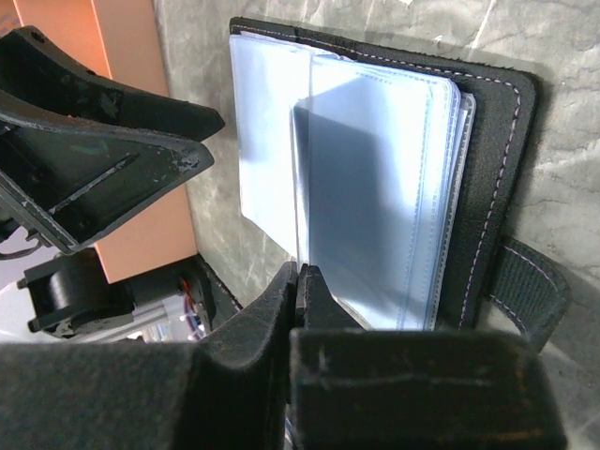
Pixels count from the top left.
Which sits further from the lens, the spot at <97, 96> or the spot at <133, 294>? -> spot at <133, 294>
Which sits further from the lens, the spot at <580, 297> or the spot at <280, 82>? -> spot at <280, 82>
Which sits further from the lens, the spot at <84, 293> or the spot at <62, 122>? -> spot at <84, 293>
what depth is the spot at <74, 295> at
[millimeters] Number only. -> 410
